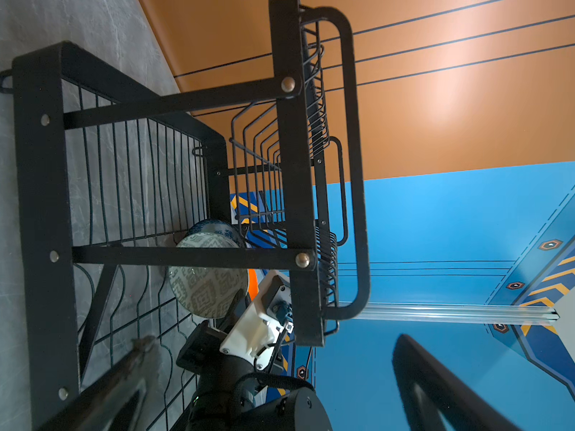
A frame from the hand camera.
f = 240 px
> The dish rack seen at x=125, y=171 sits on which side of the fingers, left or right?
I'd say left.
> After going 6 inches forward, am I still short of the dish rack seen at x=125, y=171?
Yes
